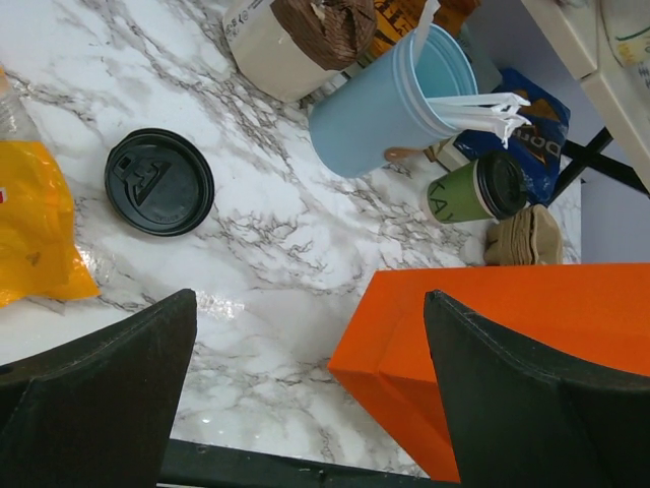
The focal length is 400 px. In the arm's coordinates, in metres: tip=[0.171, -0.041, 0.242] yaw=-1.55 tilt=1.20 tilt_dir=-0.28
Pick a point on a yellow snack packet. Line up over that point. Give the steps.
Yellow snack packet: pixel (42, 263)
Going straight down, the gripper lands at: (153, 320)
Gap right in the picture ≈ -0.083 m
Gap up in the picture ≈ 0.031 m
Picture right, in the arm's axes = (cos(yaw), sin(yaw)) = (cos(-1.55), sin(-1.55)) = (0.021, -1.000)
Picture up, in the arm's axes = (-sin(yaw), cos(yaw)) = (1.000, 0.021)
Move = gap right × picture right + gap up × picture up = -0.083 × (0.021, -1.000) + 0.031 × (1.000, 0.021) = (0.029, 0.084) m
Goal = tip + move = (0.171, -0.041) + (0.029, 0.084) = (0.200, 0.043) m
Distance to move = √(0.029² + 0.084²) = 0.089 m
Already lined up (within 0.02 m)? 0.089 ≥ 0.02, so no
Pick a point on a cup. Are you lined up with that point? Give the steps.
Cup: pixel (378, 117)
Going straight down, the gripper lands at: (153, 320)
Gap right in the picture ≈ 0.168 m
Gap up in the picture ≈ 0.198 m
Picture right, in the arm's axes = (cos(yaw), sin(yaw)) = (cos(-1.55), sin(-1.55)) = (0.021, -1.000)
Picture up, in the arm's axes = (-sin(yaw), cos(yaw)) = (1.000, 0.021)
Move = gap right × picture right + gap up × picture up = 0.168 × (0.021, -1.000) + 0.198 × (1.000, 0.021) = (0.202, -0.164) m
Goal = tip + move = (0.171, -0.041) + (0.202, -0.164) = (0.373, -0.205) m
Distance to move = √(0.202² + (-0.164)²) = 0.260 m
Lined up (within 0.02 m)? 0.260 ≥ 0.02, so no
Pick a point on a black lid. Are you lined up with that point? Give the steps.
Black lid: pixel (158, 183)
Going straight down, the gripper lands at: (153, 320)
Gap right in the picture ≈ -0.008 m
Gap up in the picture ≈ 0.118 m
Picture right, in the arm's axes = (cos(yaw), sin(yaw)) = (cos(-1.55), sin(-1.55)) = (0.021, -1.000)
Picture up, in the arm's axes = (-sin(yaw), cos(yaw)) = (1.000, 0.021)
Move = gap right × picture right + gap up × picture up = -0.008 × (0.021, -1.000) + 0.118 × (1.000, 0.021) = (0.118, 0.010) m
Goal = tip + move = (0.171, -0.041) + (0.118, 0.010) = (0.289, -0.031) m
Distance to move = √(0.118² + 0.010²) = 0.118 m
Lined up (within 0.02 m)? 0.118 ≥ 0.02, so no
